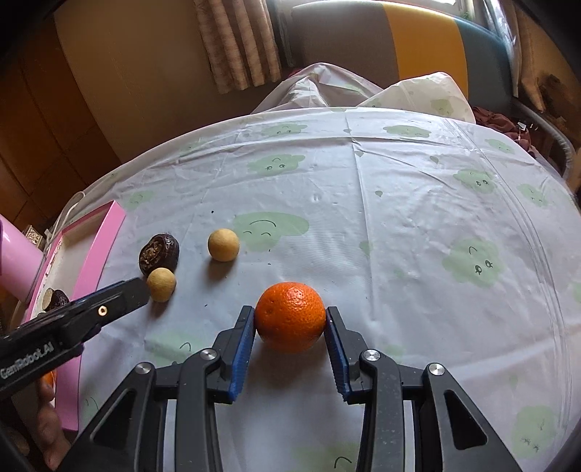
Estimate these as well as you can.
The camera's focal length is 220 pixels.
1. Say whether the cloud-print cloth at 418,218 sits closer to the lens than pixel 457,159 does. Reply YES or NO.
YES
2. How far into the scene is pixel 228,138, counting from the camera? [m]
Pixel 228,138 sits 0.313 metres from the camera.
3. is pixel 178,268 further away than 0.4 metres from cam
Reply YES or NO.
NO
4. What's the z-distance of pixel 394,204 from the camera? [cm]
From where the picture was taken, pixel 394,204 is about 17.6 centimetres away.
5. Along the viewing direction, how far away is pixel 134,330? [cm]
Seen from the camera, pixel 134,330 lies at a depth of 15.0 centimetres.
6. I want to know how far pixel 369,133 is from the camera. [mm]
From the lens, pixel 369,133 is about 253 millimetres away.
